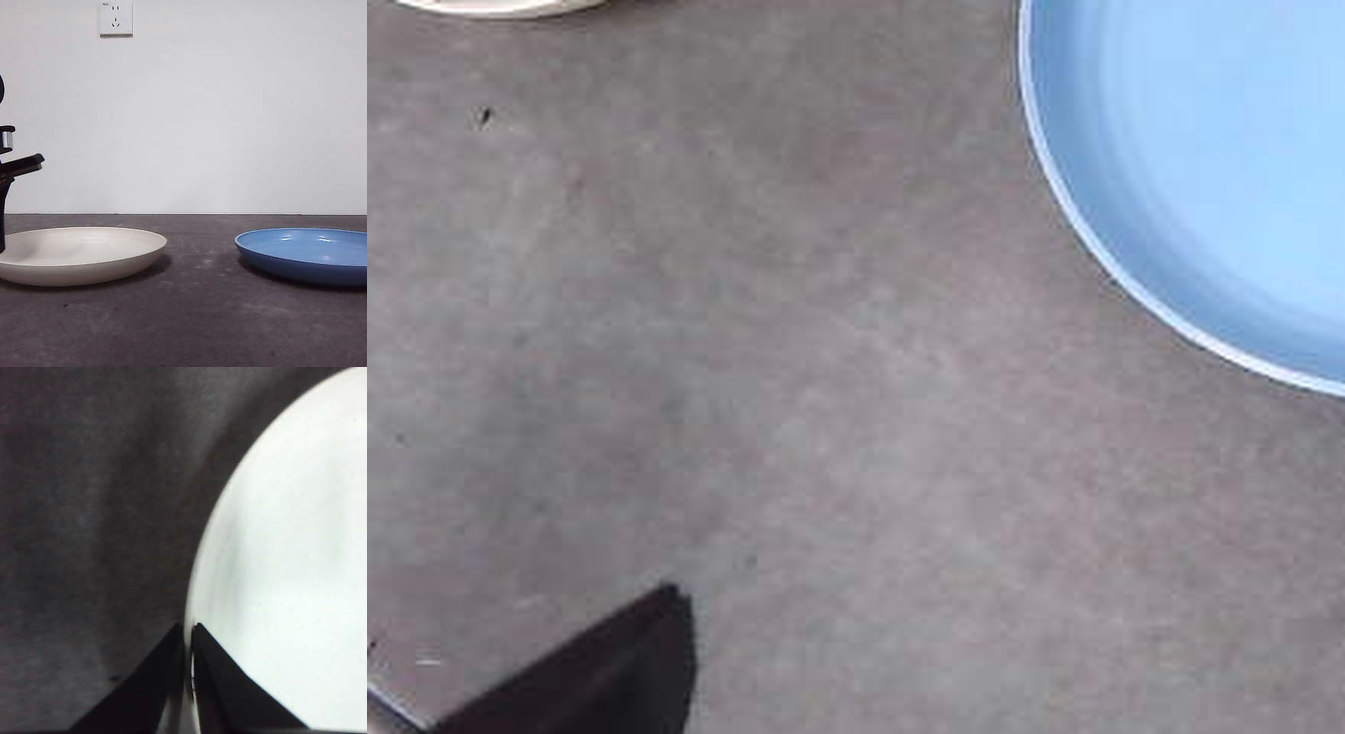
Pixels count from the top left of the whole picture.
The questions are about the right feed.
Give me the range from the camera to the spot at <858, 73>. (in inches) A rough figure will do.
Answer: That's 15in.
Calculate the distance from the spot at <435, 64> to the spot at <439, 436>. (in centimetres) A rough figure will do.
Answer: It comes to 12cm.
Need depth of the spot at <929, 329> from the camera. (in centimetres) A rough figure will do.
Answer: 36cm, roughly.
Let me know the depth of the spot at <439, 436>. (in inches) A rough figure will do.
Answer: That's 16in.
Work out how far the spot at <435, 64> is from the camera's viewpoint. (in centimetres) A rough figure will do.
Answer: Depth: 45cm.
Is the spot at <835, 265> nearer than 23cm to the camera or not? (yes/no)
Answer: No
